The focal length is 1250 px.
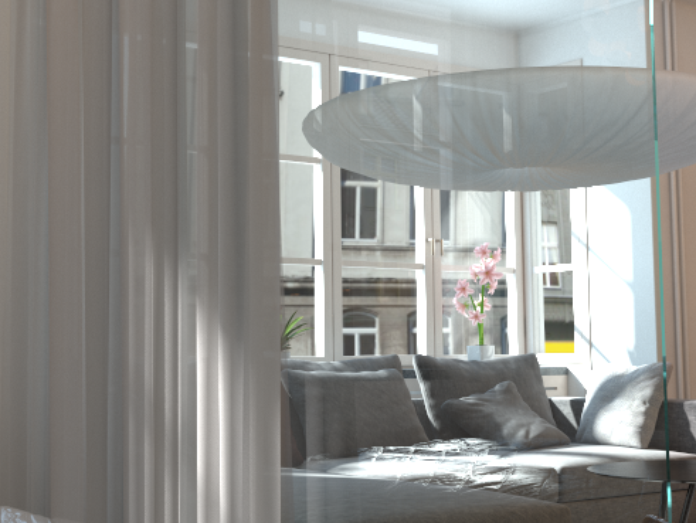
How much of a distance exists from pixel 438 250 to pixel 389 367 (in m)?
0.31

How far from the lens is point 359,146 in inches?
116

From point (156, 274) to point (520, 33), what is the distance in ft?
3.95

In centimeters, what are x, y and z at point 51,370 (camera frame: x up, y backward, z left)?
(-13, -151, 36)

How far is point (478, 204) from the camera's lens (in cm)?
261

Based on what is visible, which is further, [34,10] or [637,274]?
[637,274]

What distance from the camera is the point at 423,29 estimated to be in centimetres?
277

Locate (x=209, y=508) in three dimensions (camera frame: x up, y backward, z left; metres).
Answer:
(-0.32, -1.64, 0.18)

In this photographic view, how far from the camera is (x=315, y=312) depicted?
10.0 feet

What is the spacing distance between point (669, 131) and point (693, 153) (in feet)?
0.99

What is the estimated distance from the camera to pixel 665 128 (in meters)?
3.64

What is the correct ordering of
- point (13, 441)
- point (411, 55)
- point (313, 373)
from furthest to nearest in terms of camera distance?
point (313, 373)
point (411, 55)
point (13, 441)

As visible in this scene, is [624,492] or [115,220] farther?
[624,492]

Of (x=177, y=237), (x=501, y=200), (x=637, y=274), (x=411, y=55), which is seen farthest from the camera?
(x=411, y=55)

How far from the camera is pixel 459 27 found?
2674 millimetres

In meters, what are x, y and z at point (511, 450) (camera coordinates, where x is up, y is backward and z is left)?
(-0.37, -2.51, -0.32)

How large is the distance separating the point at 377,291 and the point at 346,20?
2.18 feet

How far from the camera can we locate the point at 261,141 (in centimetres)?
176

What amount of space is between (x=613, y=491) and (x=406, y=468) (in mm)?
589

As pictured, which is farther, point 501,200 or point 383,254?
point 383,254

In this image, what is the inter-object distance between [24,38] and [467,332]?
1.32m

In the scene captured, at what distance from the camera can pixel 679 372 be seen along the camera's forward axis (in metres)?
6.63

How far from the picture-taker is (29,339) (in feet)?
5.03
